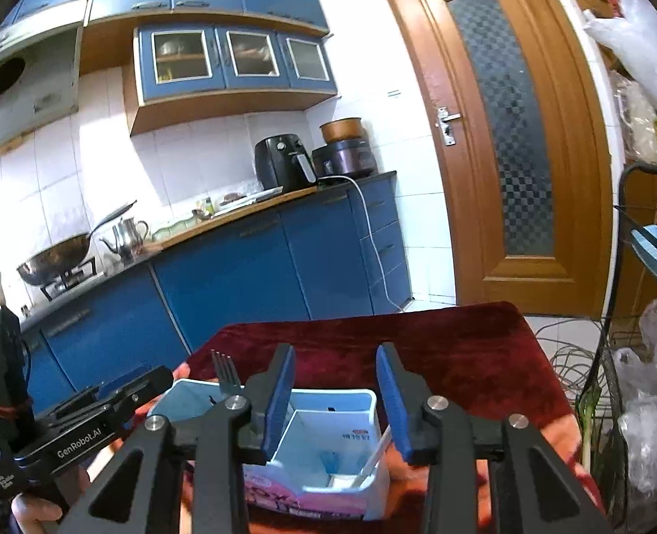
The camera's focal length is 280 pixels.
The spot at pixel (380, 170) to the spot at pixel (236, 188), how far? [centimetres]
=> 78.1 cm
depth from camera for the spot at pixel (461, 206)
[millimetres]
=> 1165 mm
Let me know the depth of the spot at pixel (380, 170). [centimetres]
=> 148.0 cm
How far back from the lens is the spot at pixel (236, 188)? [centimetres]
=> 133.2 cm
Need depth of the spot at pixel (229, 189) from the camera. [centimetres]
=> 130.2 cm
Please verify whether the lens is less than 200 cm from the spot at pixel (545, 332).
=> yes
